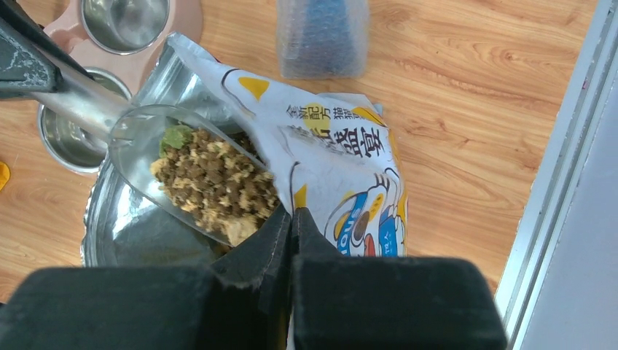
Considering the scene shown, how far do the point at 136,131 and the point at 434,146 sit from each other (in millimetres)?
363

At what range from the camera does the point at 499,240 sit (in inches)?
16.58

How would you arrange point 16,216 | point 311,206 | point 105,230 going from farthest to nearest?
point 16,216, point 105,230, point 311,206

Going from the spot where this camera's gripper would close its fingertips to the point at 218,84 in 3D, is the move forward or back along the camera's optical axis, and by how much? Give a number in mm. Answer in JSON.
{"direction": "forward", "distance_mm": 20}

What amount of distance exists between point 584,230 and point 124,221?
1.822 feet

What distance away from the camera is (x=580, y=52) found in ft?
1.344

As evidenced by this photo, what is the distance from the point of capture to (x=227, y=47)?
0.436 m

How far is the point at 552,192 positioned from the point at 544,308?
17.2cm

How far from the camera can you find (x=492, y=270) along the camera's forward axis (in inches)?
16.65

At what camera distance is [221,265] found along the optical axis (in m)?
0.079

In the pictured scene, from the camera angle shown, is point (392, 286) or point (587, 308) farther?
point (587, 308)

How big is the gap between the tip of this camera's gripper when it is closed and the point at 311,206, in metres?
0.010

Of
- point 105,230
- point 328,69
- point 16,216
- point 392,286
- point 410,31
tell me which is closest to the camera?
point 392,286

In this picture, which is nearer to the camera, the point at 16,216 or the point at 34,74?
the point at 34,74

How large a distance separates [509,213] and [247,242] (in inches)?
17.16

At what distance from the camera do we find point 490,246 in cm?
42.2

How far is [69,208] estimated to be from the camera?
45.8 cm

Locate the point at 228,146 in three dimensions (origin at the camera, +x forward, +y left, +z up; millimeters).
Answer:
(178, 44, 15)

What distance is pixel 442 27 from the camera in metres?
0.417

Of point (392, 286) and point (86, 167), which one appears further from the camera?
point (86, 167)

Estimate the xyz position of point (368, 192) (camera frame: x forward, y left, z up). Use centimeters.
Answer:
(20.1, -4.0, -1.3)

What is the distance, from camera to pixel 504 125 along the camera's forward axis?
0.416m

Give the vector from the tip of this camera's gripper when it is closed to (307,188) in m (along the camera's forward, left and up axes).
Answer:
(0.001, -0.007, 0.011)

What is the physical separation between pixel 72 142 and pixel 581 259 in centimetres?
70.9

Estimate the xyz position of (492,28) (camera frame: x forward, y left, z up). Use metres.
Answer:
(0.413, -0.248, 0.192)

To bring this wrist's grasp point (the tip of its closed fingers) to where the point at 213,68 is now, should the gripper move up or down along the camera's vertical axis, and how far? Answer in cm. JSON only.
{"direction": "up", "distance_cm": 7.7}

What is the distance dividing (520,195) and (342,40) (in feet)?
1.050
